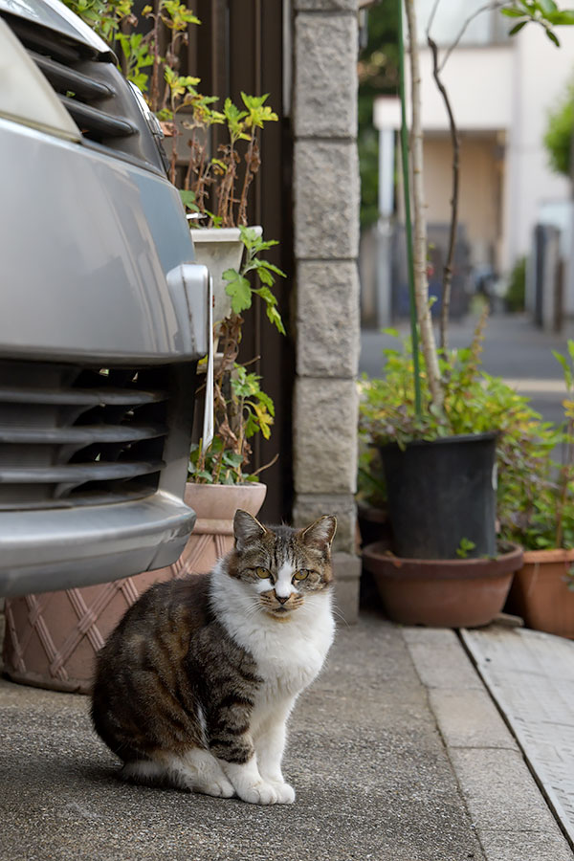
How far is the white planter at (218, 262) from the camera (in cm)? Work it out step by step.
Opposite edges: (198, 229), (218, 325)
True span ≈ 29.2 cm
Span in the image = sqrt((218 - 198)^2 + (325 - 229)^2) = 98 px
Focal length ≈ 1090 px
Distance from the camera = focal length * true span / span in the image = 1090 * 29.2 / 98 = 324.8 cm
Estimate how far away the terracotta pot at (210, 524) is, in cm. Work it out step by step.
Opposite edges: (168, 576), (265, 485)
True span ≈ 38.8 cm
Span in the image = sqrt((265 - 168)^2 + (576 - 485)^2) = 133 px
Distance from the camera = focal length * true span / span in the image = 1090 * 38.8 / 133 = 318.0 cm
